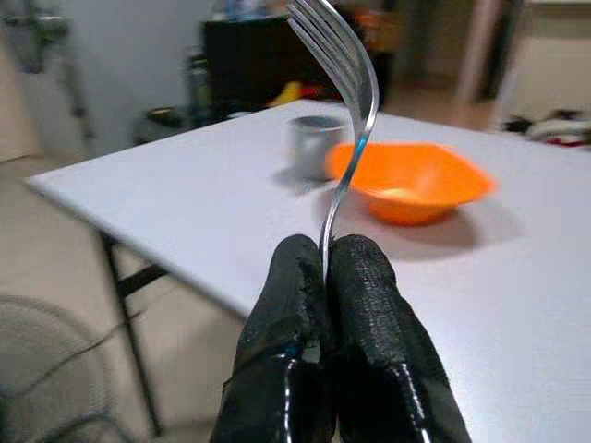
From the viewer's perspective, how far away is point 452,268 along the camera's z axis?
0.365 meters

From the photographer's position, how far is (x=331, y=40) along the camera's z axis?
107 mm

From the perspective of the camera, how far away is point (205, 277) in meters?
0.344

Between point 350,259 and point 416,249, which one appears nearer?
point 350,259

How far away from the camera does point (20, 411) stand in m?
0.797

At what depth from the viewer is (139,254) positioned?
0.377 metres

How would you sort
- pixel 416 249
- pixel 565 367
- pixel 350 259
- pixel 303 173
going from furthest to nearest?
pixel 303 173 → pixel 416 249 → pixel 565 367 → pixel 350 259

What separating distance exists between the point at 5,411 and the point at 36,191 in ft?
1.968

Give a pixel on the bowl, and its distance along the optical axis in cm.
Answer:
(416, 182), 48.3 cm

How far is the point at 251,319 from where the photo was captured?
71 millimetres

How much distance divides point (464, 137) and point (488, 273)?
48.8 centimetres

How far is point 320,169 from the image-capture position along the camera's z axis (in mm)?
480

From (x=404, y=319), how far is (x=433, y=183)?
0.438m

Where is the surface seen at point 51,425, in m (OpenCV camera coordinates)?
(-0.511, 0.426, 0.773)

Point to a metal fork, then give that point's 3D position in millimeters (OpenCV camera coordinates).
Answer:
[343, 84], at (13, -39, 108)

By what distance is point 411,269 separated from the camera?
361mm

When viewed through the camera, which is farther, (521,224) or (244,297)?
(521,224)

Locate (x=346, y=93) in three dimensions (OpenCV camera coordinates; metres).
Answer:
(0.014, -0.037, 0.108)

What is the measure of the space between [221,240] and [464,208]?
29.6 centimetres
